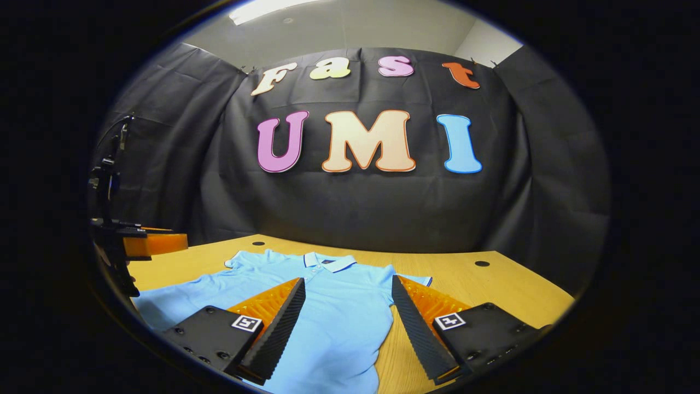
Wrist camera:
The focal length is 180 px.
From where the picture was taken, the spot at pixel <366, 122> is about 0.660 m away.
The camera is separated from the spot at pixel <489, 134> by 0.540 m.
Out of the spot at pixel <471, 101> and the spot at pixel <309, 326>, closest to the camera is the spot at pixel <309, 326>.
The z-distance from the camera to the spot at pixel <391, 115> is 0.640 m.
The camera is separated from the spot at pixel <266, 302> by 0.087 m.
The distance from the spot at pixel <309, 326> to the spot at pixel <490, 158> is 0.865 m.
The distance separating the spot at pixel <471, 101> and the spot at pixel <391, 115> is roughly 0.450 m.
